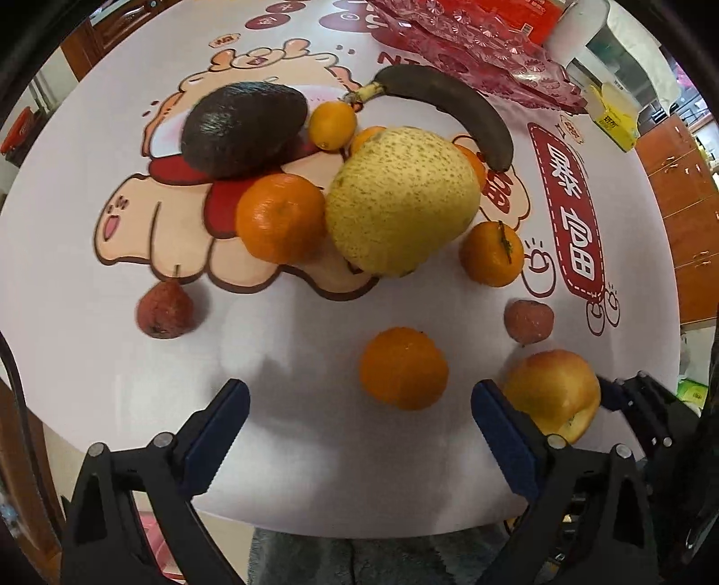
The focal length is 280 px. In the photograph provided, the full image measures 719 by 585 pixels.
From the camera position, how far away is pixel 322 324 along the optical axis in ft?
0.47

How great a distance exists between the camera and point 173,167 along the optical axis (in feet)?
0.46

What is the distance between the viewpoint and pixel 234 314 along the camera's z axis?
13.6 centimetres

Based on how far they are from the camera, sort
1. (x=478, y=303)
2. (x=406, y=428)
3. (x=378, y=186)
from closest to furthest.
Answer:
(x=378, y=186), (x=406, y=428), (x=478, y=303)

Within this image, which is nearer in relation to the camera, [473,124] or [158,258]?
[158,258]

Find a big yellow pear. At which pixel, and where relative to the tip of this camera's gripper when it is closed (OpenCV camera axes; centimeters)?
(400, 198), offset (1.5, -7.3, -3.8)

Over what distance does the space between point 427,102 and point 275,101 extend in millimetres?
145

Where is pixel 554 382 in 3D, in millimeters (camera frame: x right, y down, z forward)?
(101, 39, 111)

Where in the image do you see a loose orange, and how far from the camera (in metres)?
[403,368], 0.112 metres

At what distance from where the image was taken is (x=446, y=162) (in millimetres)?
92

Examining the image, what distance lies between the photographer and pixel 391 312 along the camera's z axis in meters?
0.15

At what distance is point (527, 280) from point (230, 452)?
22.3 cm

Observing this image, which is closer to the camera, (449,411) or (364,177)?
(364,177)

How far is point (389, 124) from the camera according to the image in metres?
0.18

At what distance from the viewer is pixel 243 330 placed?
0.447ft

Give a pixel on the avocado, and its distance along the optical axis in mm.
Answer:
(245,128), 112 mm

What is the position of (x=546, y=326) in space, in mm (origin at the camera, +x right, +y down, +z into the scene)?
(117, 13, 143)

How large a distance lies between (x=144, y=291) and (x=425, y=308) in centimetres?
16.7

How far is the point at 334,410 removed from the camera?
0.453ft

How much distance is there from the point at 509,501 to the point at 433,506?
2.79 inches
